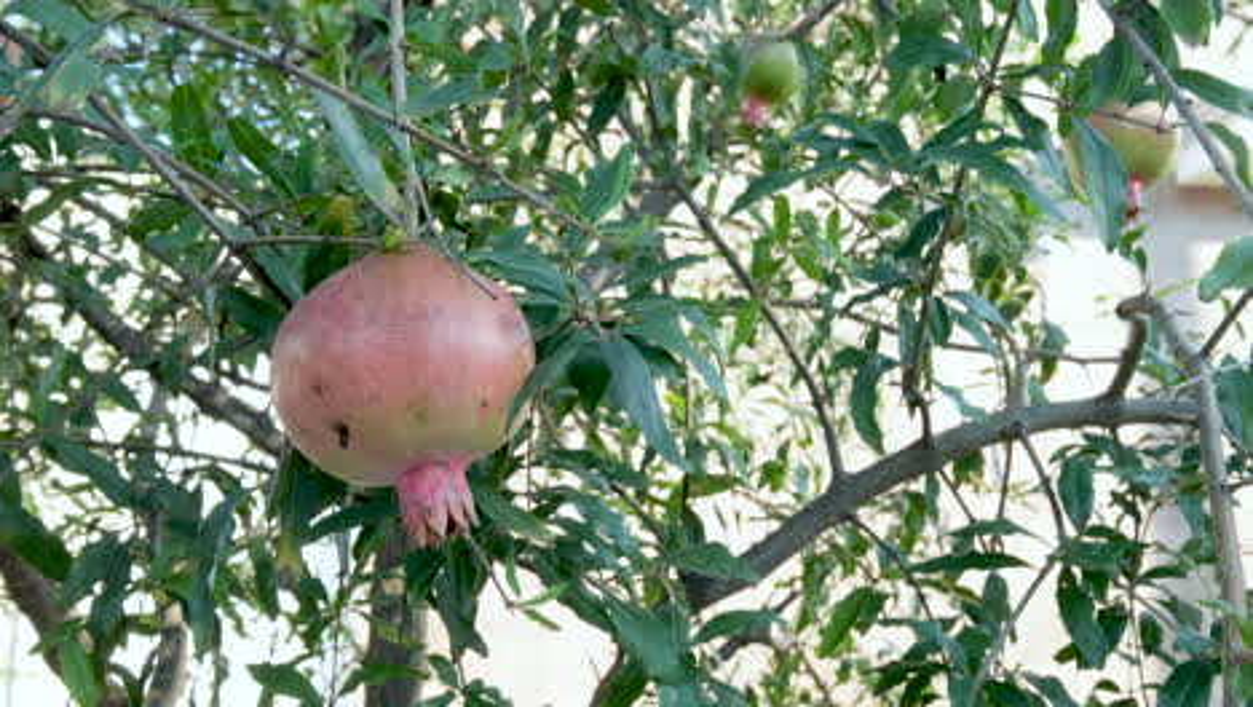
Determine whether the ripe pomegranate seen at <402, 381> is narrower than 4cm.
No.
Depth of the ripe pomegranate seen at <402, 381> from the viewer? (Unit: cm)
Approximately 74.0cm.
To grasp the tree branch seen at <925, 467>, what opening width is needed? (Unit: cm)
I'd estimate 1.4cm.
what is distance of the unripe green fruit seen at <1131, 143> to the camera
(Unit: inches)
The camera is 45.2in from the unripe green fruit seen at <1131, 143>.
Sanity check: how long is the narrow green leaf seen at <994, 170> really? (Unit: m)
I'd put the narrow green leaf seen at <994, 170> at 0.054m.
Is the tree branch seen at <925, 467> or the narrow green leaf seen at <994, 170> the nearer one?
The narrow green leaf is nearer the lens.
